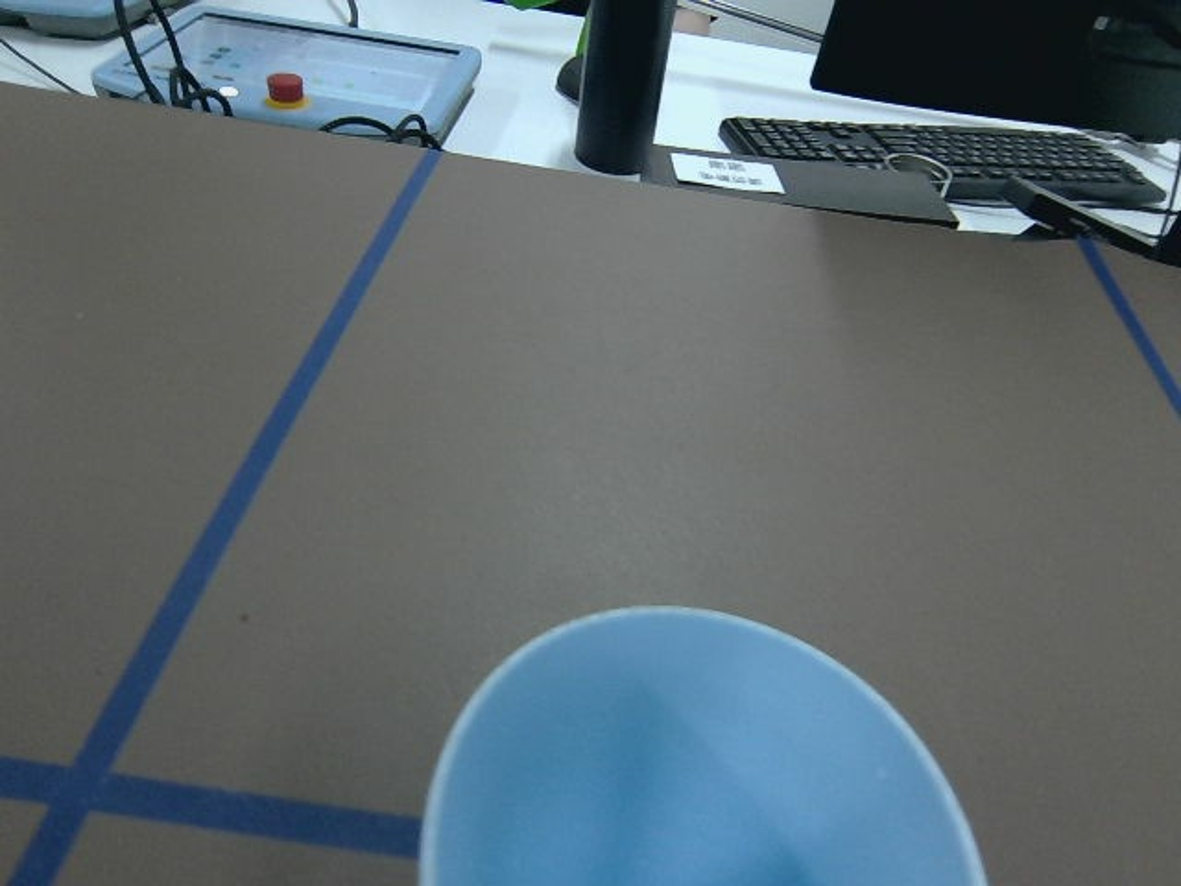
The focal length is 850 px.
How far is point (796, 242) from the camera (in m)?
0.488
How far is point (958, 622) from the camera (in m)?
0.295
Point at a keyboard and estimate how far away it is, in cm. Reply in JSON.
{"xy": [1067, 165], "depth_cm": 85.4}
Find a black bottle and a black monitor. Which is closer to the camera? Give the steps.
Black bottle: at (630, 32), depth ≈ 68.6 cm
Black monitor: at (1073, 63), depth ≈ 57.8 cm
Depths: 57.8 < 68.6
Closer: black monitor
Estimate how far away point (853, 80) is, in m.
0.582
